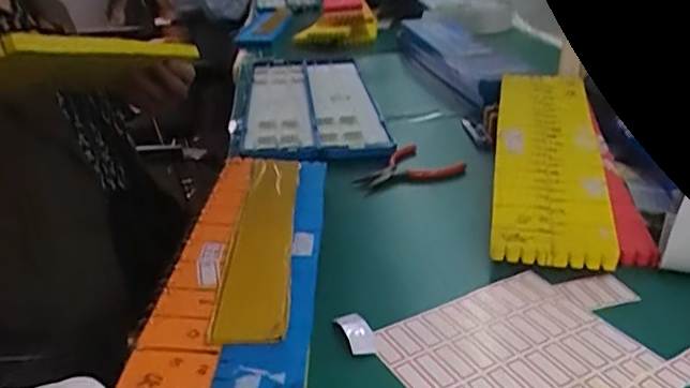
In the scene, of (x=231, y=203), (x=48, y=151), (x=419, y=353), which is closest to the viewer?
(x=419, y=353)

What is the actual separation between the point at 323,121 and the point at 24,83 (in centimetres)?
36.5

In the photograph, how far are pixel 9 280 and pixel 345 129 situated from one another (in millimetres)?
468

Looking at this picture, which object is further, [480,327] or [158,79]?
[158,79]

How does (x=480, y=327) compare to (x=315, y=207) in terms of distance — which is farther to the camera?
(x=315, y=207)

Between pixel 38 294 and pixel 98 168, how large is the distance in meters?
0.231

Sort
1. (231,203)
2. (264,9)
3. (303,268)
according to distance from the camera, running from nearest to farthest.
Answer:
1. (303,268)
2. (231,203)
3. (264,9)

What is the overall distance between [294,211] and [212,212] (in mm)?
70

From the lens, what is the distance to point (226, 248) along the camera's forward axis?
1.510 ft

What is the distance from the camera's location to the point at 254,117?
803 mm

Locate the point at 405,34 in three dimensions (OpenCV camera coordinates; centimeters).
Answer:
(11.5, -30.1, 117.7)

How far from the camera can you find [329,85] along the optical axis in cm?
91.3

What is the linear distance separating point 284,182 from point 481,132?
29.2cm

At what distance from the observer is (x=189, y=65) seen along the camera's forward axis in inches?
27.92

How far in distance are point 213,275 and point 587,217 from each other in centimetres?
29.6

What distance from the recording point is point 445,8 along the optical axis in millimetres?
1348

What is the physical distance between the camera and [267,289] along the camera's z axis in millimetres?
408

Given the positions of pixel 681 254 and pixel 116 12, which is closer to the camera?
pixel 681 254

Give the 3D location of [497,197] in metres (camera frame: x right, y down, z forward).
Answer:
(0.129, 0.003, 0.525)

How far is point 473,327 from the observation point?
0.418m

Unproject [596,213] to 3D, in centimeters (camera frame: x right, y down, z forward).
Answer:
(20.2, 1.6, 50.0)

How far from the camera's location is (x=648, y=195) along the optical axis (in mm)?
589

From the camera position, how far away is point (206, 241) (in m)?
0.472
